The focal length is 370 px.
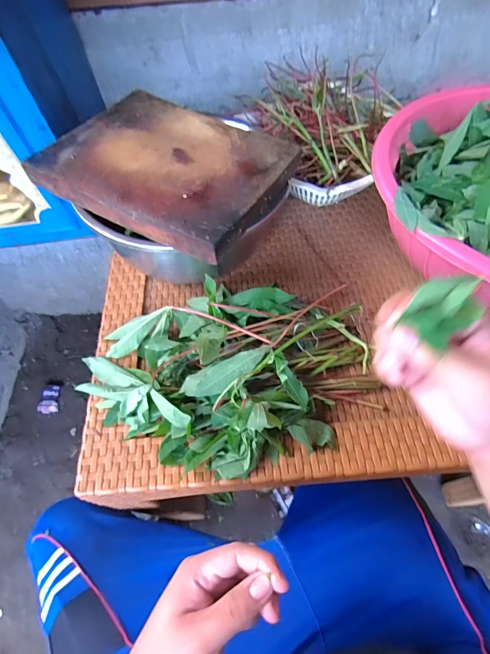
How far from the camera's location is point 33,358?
131.5 cm

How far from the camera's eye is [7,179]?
63.5 cm

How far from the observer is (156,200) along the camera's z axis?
445 millimetres

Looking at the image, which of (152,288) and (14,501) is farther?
(14,501)

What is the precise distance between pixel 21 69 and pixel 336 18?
0.599 m

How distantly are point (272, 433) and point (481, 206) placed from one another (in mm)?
355

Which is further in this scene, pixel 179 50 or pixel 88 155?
pixel 179 50

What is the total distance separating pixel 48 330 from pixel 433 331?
1.423 m

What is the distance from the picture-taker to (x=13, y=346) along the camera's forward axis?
1.306 m

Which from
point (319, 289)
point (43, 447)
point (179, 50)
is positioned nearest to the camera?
point (319, 289)

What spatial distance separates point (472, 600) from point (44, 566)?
0.555m

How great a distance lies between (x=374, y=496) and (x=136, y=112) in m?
0.675

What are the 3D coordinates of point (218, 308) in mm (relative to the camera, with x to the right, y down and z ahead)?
(-36, -25, 486)

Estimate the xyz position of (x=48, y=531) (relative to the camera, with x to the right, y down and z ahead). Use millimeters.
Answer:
(-284, 294, 528)

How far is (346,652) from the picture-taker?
36.0 cm

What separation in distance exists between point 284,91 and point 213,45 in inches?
9.60

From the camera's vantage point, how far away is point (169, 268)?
55.6 cm

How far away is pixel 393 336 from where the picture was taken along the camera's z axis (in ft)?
0.862

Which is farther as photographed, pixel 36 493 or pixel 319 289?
pixel 36 493

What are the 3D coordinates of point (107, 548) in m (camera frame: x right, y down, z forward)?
(-0.185, 0.298, 0.494)

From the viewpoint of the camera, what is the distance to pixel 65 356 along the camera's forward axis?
1.367m

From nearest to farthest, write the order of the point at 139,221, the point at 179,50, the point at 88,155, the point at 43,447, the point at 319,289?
the point at 139,221 → the point at 88,155 → the point at 319,289 → the point at 179,50 → the point at 43,447

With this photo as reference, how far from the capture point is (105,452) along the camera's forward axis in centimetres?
44.5
